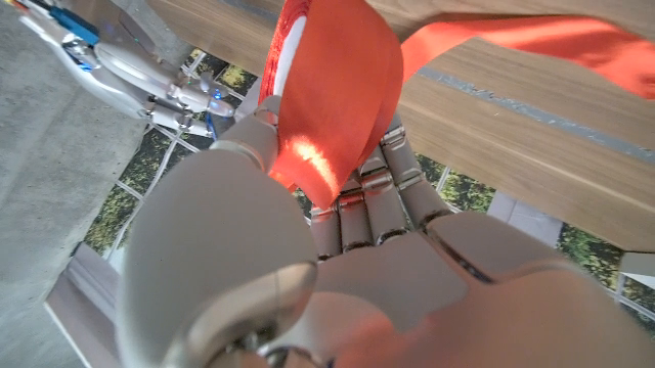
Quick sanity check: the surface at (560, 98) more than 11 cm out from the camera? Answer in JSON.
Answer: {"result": true}
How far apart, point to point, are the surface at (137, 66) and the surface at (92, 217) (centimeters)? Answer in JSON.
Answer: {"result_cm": 73.2}
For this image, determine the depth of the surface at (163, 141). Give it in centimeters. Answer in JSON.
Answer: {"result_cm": 70.6}
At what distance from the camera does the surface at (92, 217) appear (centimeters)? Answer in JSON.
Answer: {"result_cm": 71.5}
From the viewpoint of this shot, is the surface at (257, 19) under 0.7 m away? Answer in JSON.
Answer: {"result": true}
